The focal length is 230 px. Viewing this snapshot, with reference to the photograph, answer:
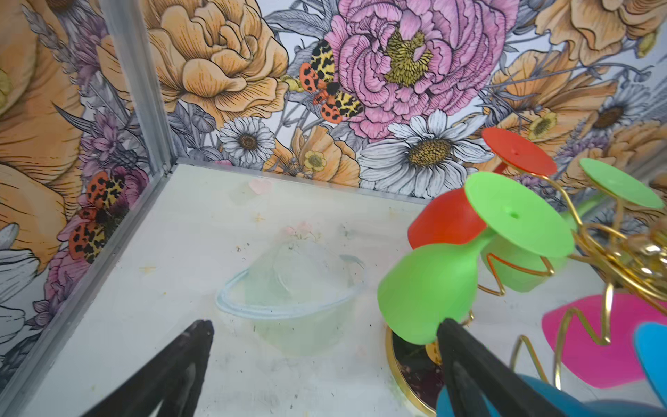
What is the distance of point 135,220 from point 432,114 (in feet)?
2.122

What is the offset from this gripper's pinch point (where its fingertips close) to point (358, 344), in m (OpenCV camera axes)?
(0.054, 0.165, 0.283)

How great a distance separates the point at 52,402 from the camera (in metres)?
0.263

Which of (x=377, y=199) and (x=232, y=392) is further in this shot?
(x=377, y=199)

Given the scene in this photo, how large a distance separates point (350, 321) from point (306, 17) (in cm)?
49.4

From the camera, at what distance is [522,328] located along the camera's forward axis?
0.466 m

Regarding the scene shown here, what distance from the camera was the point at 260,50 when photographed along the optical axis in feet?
1.435

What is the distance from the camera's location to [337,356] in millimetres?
359

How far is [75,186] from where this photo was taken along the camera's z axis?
351 mm

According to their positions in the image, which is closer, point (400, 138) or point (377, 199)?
point (400, 138)

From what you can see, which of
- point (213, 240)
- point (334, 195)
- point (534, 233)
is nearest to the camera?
point (534, 233)

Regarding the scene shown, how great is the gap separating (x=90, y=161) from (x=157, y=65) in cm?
20.7

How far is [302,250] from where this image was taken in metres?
0.468

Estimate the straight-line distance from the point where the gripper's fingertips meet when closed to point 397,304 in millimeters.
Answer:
170

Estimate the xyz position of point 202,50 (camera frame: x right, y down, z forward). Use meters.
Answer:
(-0.228, -0.260, 0.435)

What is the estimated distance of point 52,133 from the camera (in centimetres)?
30.5

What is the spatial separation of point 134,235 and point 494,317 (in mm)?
694

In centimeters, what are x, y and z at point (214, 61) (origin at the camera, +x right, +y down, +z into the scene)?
(-21.0, -24.8, 44.8)

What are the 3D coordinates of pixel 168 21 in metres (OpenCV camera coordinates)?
(-0.270, -0.289, 0.405)

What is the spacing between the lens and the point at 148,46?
1.393 ft

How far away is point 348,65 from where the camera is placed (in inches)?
18.00

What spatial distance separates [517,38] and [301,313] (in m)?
0.602

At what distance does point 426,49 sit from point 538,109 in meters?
0.307

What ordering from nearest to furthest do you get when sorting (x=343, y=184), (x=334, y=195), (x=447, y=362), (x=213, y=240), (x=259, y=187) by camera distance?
(x=447, y=362) < (x=213, y=240) < (x=259, y=187) < (x=334, y=195) < (x=343, y=184)

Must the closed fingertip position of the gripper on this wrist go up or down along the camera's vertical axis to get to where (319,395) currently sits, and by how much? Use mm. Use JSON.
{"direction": "down", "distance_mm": 200}

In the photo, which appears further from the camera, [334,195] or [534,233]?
[334,195]

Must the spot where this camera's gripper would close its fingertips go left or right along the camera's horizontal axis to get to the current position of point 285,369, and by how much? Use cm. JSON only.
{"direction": "left", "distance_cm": 5.5}
